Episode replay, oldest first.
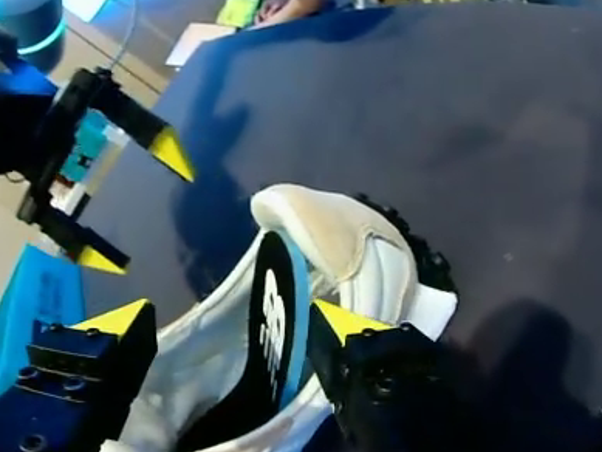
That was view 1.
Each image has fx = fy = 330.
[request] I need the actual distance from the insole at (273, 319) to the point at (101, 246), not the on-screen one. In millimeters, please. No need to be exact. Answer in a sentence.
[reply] The insole at (273, 319) and the point at (101, 246) sit about 160 mm from each other.
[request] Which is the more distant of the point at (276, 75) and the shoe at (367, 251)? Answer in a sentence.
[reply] Out of the point at (276, 75) and the shoe at (367, 251), the one further from the camera is the point at (276, 75).
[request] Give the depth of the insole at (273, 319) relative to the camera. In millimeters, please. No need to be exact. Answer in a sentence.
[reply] From the lens, the insole at (273, 319) is about 132 mm away.
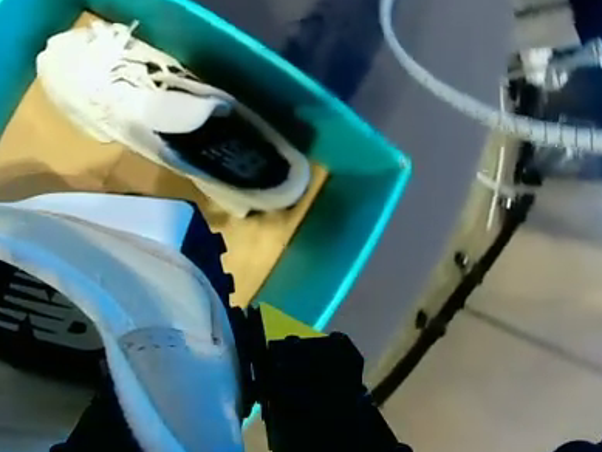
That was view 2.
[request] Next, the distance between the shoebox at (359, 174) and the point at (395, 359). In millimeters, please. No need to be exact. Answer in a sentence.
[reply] Going straight from the shoebox at (359, 174) to the point at (395, 359) covers 1484 mm.
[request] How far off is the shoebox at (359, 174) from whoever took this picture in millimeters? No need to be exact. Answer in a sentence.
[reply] From where the picture was taken, the shoebox at (359, 174) is about 326 mm away.
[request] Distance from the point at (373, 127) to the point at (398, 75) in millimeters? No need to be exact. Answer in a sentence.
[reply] The distance from the point at (398, 75) to the point at (373, 127) is 92 mm.
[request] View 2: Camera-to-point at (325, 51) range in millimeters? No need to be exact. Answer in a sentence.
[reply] The point at (325, 51) lies at roughly 368 mm from the camera.
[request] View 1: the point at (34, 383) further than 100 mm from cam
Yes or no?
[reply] no
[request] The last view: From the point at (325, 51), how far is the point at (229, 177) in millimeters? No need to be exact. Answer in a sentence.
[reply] The point at (325, 51) and the point at (229, 177) are 210 mm apart.
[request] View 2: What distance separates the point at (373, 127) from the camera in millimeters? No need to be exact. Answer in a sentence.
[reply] The point at (373, 127) lies at roughly 406 mm from the camera.
